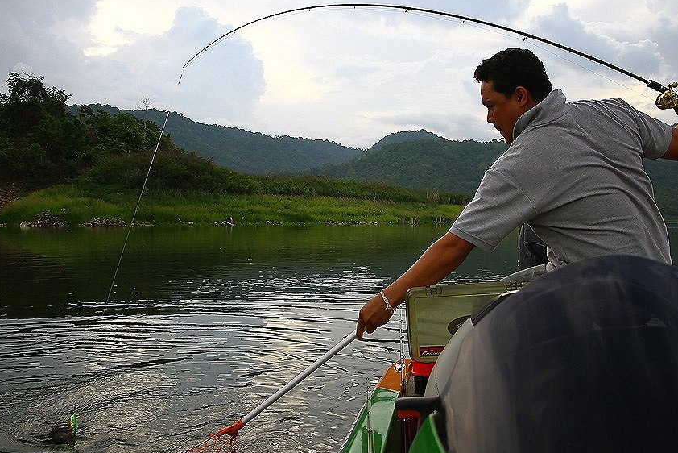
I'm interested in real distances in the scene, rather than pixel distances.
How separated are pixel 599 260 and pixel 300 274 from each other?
12356mm

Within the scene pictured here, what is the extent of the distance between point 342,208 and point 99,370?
138ft

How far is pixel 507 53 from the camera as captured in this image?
2423 mm

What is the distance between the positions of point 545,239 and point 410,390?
2.77 ft

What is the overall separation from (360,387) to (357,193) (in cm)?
5122

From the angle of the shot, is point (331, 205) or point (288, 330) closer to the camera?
point (288, 330)

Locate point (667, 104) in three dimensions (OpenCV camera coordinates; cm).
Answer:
(160, -60, 299)

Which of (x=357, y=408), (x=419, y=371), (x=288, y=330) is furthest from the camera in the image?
(x=288, y=330)

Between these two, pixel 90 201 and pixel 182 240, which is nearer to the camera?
pixel 182 240

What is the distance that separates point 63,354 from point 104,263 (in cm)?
838

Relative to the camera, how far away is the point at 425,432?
4.61 ft

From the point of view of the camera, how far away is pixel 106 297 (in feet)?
33.5

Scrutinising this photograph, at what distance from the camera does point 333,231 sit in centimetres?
3303

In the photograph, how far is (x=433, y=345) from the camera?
243 centimetres

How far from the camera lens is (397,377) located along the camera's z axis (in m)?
3.47

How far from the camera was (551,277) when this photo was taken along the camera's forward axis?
1338 millimetres

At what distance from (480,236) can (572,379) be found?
3.23 feet

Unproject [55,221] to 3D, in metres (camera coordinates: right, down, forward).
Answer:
(-15.01, -0.27, 33.31)

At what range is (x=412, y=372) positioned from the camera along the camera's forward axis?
2.55 m

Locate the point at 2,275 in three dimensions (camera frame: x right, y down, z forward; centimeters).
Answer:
(-669, 97, 1254)

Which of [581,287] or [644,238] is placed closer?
[581,287]

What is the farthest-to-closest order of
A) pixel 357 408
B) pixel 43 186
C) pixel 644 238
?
pixel 43 186, pixel 357 408, pixel 644 238

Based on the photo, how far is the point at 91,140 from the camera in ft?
156
